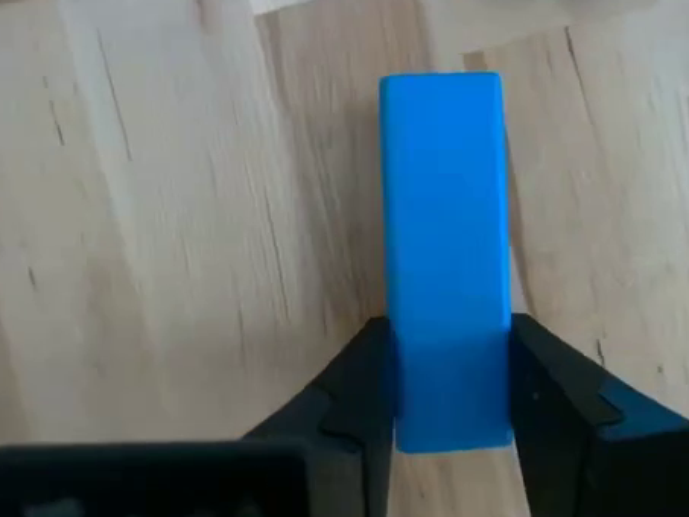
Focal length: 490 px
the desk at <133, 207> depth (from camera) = 12 cm
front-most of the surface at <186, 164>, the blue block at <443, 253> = The blue block at <443, 253>
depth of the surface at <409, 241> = 9 cm
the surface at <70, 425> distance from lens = 13 cm
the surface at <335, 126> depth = 11 cm
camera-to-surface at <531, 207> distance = 11 cm
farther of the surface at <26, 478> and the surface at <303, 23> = The surface at <303, 23>
